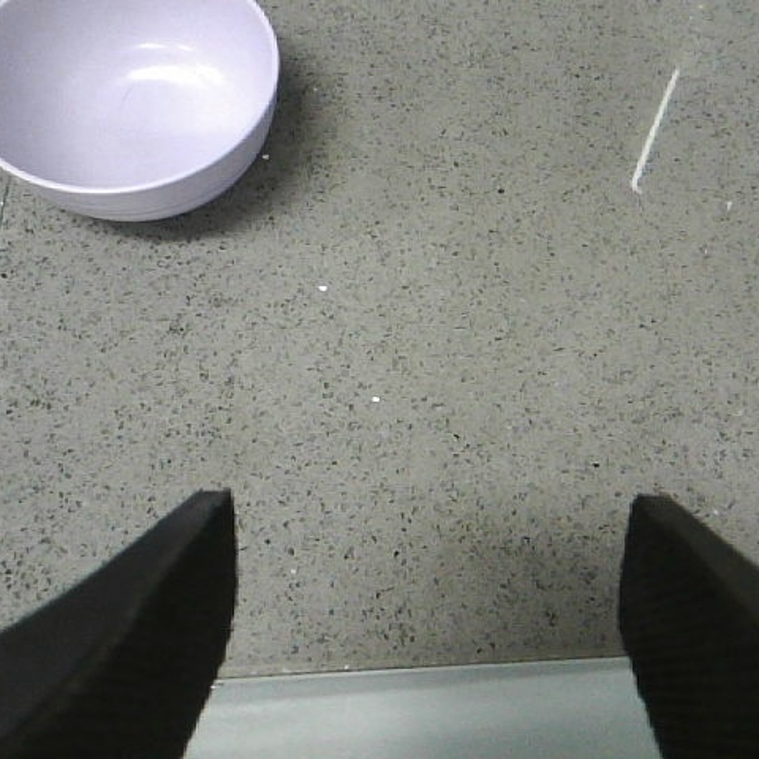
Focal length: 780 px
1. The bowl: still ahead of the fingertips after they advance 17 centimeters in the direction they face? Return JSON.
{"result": true}
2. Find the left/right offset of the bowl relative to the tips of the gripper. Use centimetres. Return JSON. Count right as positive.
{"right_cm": -14.6}
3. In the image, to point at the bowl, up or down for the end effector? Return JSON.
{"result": "up"}
